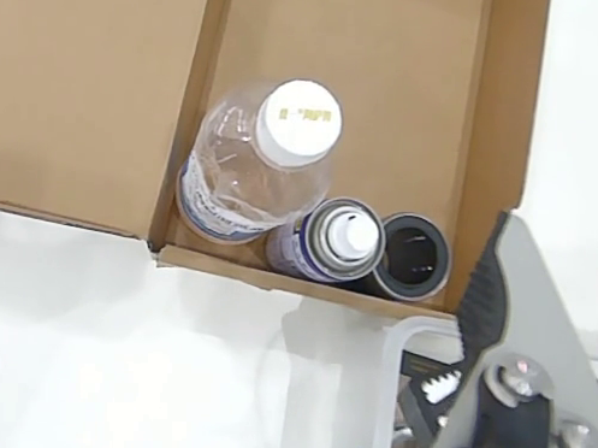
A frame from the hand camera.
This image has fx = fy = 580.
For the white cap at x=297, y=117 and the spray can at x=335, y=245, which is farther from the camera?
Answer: The spray can is the more distant one.
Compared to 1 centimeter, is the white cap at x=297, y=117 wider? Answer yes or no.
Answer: Yes.
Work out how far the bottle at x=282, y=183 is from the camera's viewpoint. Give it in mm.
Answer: Close to 252 millimeters.
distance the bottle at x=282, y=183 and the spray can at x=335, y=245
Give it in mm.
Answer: My estimate is 65 millimeters.
